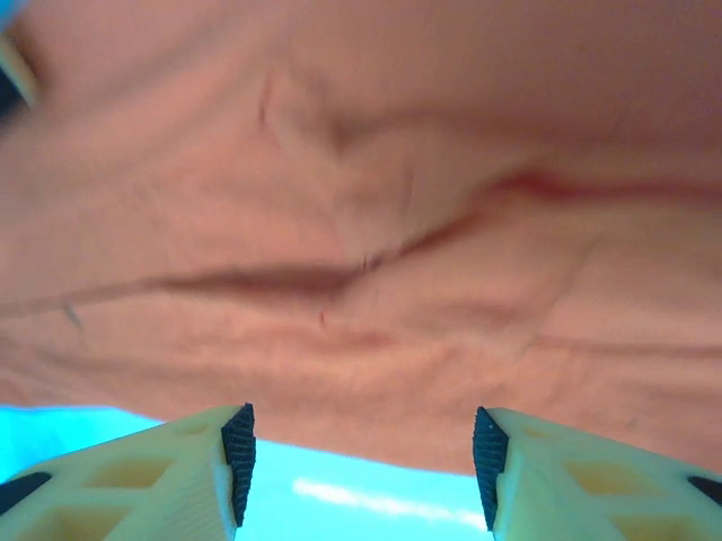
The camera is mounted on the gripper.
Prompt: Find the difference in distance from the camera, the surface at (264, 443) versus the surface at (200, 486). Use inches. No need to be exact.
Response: approx. 6 inches

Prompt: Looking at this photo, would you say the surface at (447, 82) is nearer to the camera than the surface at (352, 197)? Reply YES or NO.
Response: YES

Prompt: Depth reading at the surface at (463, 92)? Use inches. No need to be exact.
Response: approx. 5 inches

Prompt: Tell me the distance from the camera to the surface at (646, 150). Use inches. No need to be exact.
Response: approx. 5 inches

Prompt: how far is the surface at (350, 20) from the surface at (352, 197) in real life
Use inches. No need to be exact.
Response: approx. 2 inches

